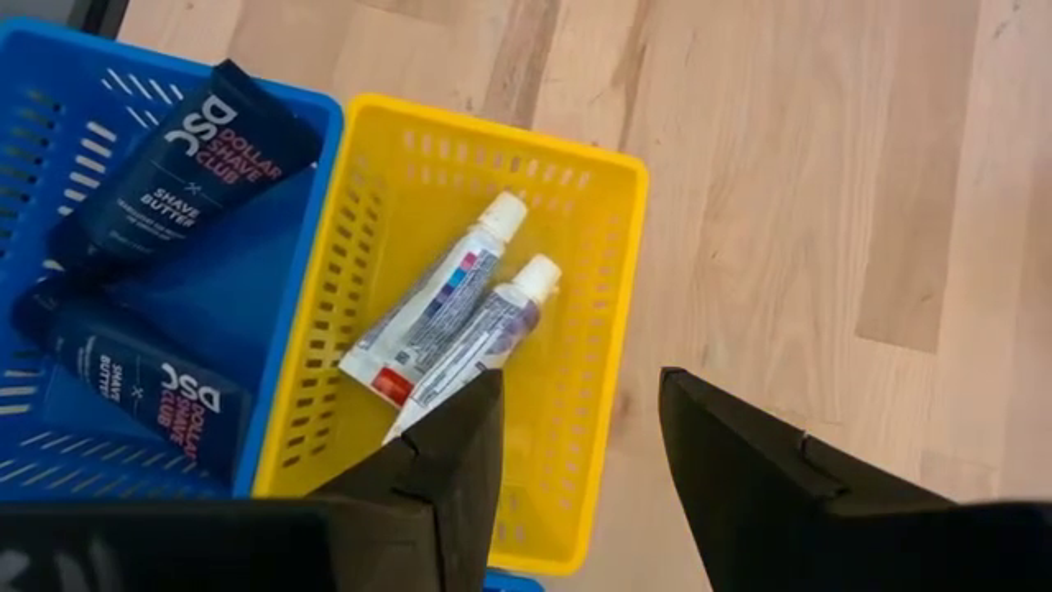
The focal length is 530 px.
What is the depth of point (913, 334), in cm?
27.6
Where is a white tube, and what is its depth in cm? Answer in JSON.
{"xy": [400, 347], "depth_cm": 22.2}
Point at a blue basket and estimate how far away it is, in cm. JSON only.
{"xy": [92, 89], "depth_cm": 19.3}
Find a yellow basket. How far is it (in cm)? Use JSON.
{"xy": [429, 161], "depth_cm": 21.7}
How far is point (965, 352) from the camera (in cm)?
27.9
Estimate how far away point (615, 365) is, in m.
0.191
